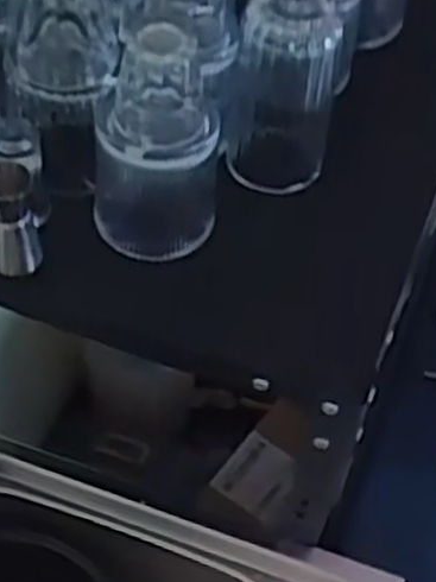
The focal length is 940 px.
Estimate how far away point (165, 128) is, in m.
0.573
